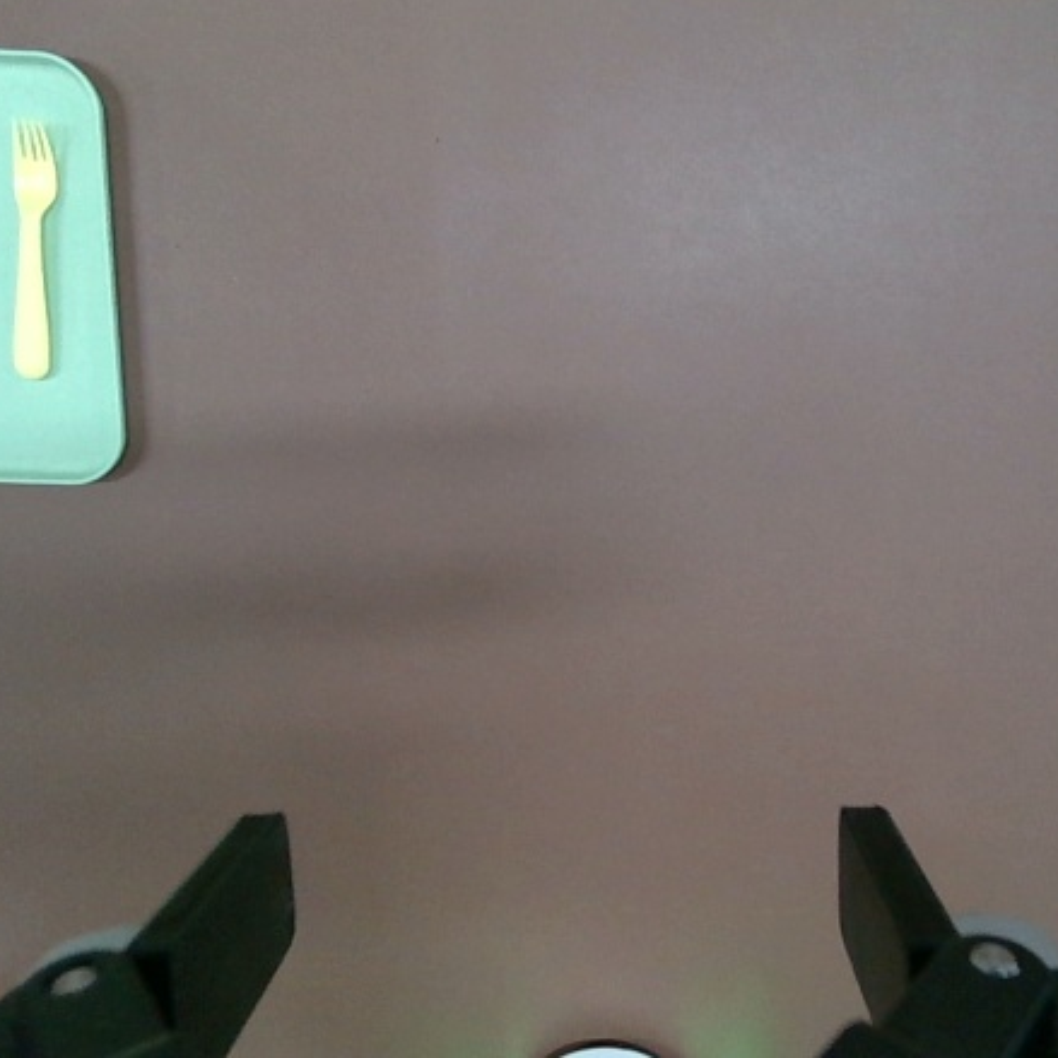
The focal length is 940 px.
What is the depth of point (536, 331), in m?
0.604
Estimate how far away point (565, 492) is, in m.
0.627
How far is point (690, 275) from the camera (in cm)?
59.8
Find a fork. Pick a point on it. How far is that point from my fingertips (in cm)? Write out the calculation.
Where the fingertips would meet: at (566, 822), depth ≈ 16.4 cm
Fork: at (30, 249), depth ≈ 58.2 cm
Forward = object depth − fingertip depth = 58.2 − 16.4 = 41.8 cm
Right of the fingertips ≈ -36.6 cm
Down from the fingertips ≈ -20.7 cm
Total distance = √(forward² + right² + down²) = √(41.8² + (-36.6)² + (-20.7)²) = 59.3 cm
